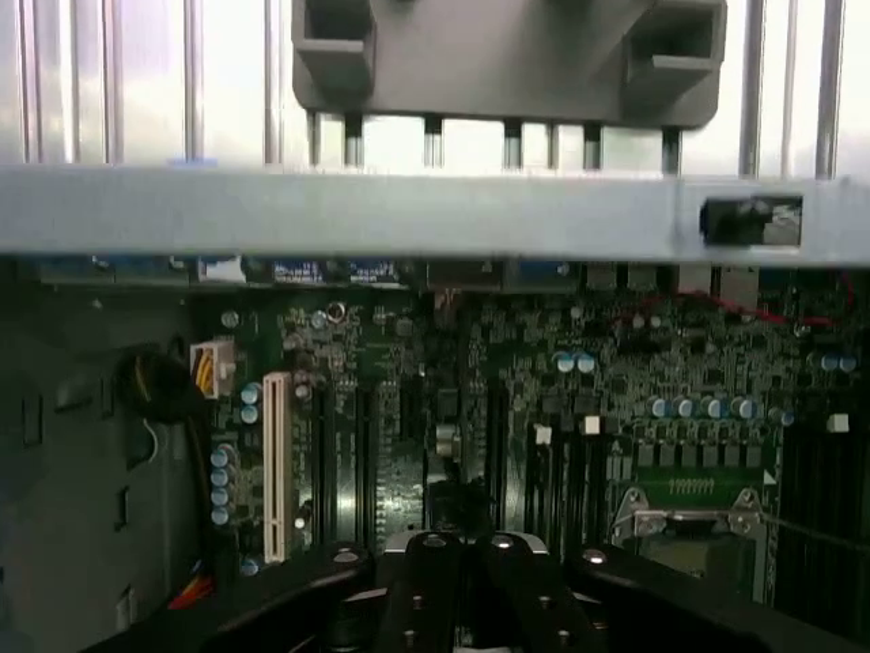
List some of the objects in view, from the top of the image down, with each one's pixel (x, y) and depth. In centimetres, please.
1. gray plastic bracket: [636, 63]; 25.2 cm
2. gray metal bar: [828, 98]; 26.8 cm
3. gray metal bar: [748, 161]; 26.8 cm
4. gray metal bar: [42, 208]; 9.9 cm
5. blue capacitor: [585, 362]; 24.5 cm
6. blue capacitor: [847, 363]; 25.4 cm
7. white expansion slot: [276, 387]; 24.1 cm
8. blue capacitor: [711, 407]; 24.6 cm
9. blue capacitor: [740, 407]; 24.7 cm
10. blue capacitor: [658, 407]; 24.6 cm
11. black memory slot: [366, 442]; 25.3 cm
12. black memory slot: [597, 448]; 25.2 cm
13. black memory slot: [577, 449]; 25.2 cm
14. black memory slot: [556, 449]; 25.1 cm
15. black memory slot: [324, 456]; 25.3 cm
16. black memory slot: [495, 465]; 25.3 cm
17. black memory slot: [532, 476]; 25.4 cm
18. blue capacitor: [220, 478]; 24.7 cm
19. blue capacitor: [219, 497]; 24.7 cm
20. blue capacitor: [219, 516]; 24.7 cm

